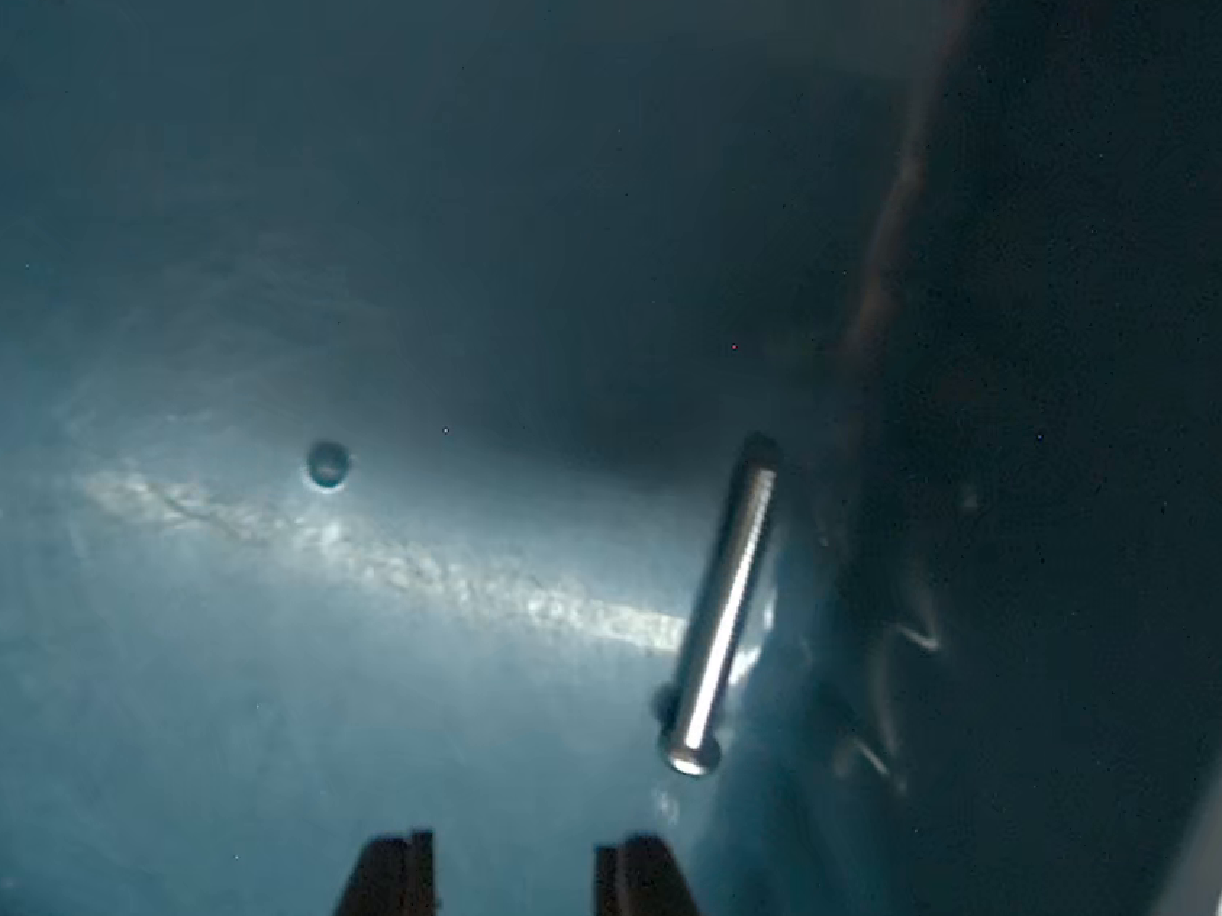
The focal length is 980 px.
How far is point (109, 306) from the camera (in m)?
0.133
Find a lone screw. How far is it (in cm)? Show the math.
Location: (722, 621)
Endpoints: (684, 773), (763, 440)
Span in pixels = √((763 − 684)² + (773 − 440)²) = 342 px
Actual span ≈ 5.0 cm
Depth = focal length × actual span ÷ span in pixels = 980 × 5.0 ÷ 342 = 14.3 cm
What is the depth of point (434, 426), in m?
0.136
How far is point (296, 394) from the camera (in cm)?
13.6
